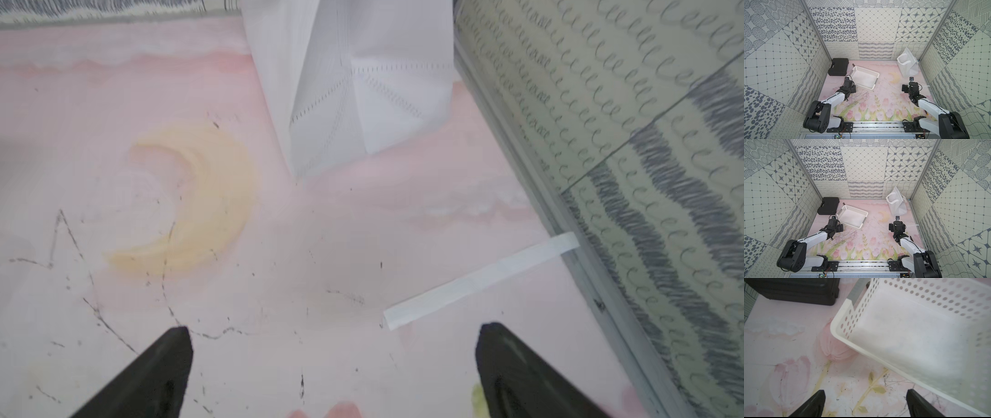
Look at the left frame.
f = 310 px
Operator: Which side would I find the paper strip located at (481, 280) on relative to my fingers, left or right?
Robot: right
